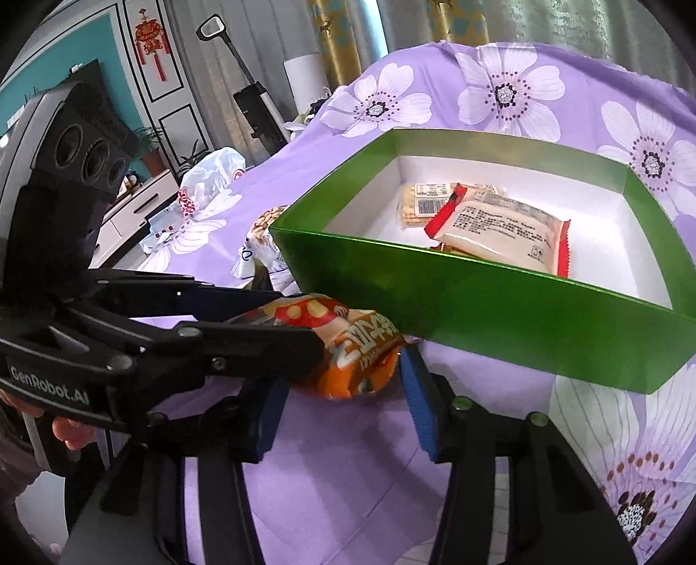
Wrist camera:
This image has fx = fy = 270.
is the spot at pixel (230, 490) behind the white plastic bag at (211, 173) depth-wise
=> No
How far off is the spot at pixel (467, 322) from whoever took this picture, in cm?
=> 12.6
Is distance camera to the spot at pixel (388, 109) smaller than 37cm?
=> No
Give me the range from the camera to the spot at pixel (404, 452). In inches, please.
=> 4.4
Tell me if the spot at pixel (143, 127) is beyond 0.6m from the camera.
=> Yes
